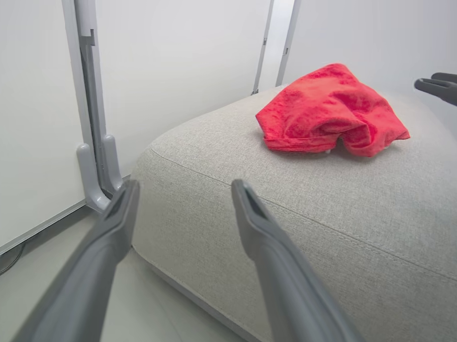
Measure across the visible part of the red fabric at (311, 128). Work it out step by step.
Real size ≈ 18.9 cm
Edge pixels: (271, 149), (379, 95)
Apparent size = √((379 − 271)² + (149 − 95)²) = 121 px
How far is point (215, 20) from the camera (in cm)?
92.0
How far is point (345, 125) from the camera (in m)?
0.316
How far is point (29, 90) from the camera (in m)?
0.481
